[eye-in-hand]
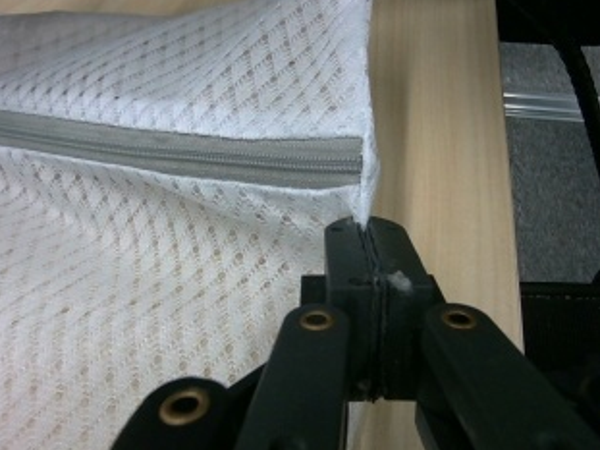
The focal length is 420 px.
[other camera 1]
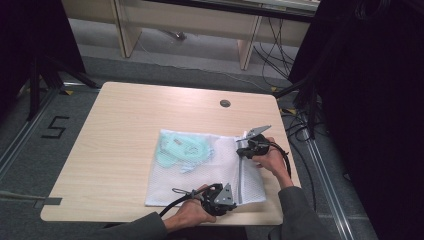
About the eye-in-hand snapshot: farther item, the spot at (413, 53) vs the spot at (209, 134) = the spot at (413, 53)
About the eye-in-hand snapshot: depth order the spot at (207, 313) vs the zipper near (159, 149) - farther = the zipper near (159, 149)
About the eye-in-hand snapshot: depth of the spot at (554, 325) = 0.24 m
